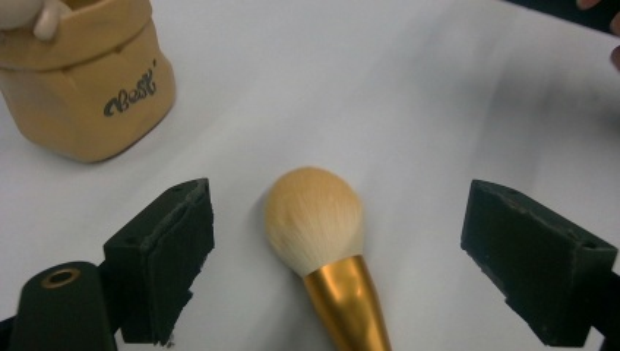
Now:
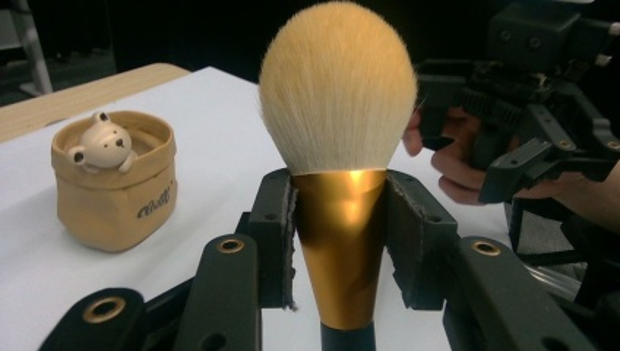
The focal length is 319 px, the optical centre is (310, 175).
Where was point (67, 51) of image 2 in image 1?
out of view
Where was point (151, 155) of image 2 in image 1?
[97, 12]
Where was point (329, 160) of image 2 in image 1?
moved
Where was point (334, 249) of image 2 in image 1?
moved
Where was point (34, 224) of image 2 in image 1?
out of view
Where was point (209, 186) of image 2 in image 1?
[222, 72]
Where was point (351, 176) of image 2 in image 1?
moved
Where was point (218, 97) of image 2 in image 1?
out of view
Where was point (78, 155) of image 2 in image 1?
out of view
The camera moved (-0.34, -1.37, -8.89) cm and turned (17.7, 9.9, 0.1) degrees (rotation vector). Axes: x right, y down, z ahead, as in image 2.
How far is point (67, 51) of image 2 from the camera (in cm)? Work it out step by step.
In image 1: out of view, so can't triangulate
Depth ≈ 191.0 cm
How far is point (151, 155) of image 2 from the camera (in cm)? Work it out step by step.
In image 1: (97, 12)
Lens distortion: small
With the camera's turn undone = (97, 12) rotated by (-17.7, -9.9, -0.1) degrees = (36, 110)
Shift in x = 36 - 151 = -115 px
Pixels from centre = 36 - 310 = -274 px
Depth = (focal length × move right - pixels from centre × move ahead) / shift = (319 × (-0.34) - (-274) × (-8.89)) / (-115) = (-108.46 - 2435.86) / (-115) = -2544.32 / (-115) = 22.1 cm
